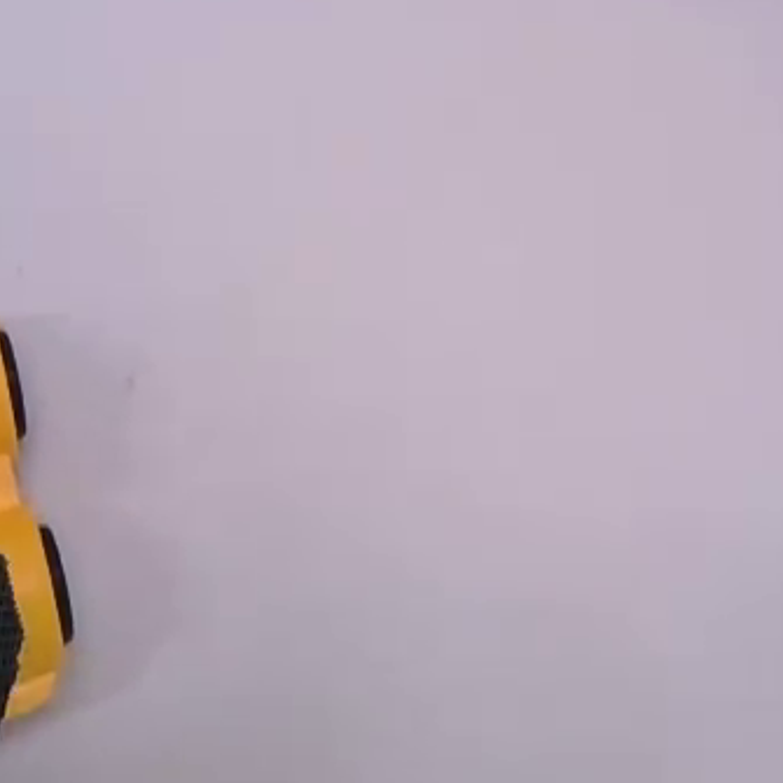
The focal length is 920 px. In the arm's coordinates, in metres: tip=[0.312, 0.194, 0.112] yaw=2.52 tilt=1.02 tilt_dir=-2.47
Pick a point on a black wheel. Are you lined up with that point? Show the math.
Black wheel: pixel (47, 536)
Going straight down, the gripper lands at: (198, 690)
Gap right in the image ≈ -0.040 m
Gap up in the image ≈ 0.029 m
Image right, in the arm's axes = (cos(yaw), sin(yaw)) = (cos(2.52), sin(2.52)) = (-0.813, 0.582)
Image up, in the arm's axes = (-sin(yaw), cos(yaw)) = (-0.582, -0.813)
Move = gap right · image right + gap up · image up = -0.040 · (-0.813, 0.582) + 0.029 · (-0.582, -0.813) = (0.016, -0.047) m
Target = tip + move = (0.312, 0.194) + (0.016, -0.047) = (0.328, 0.147) m
Distance to move = √(0.016² + (-0.047)²) = 0.050 m
Lined up (within 0.02 m)? 0.050 ≥ 0.02, so no
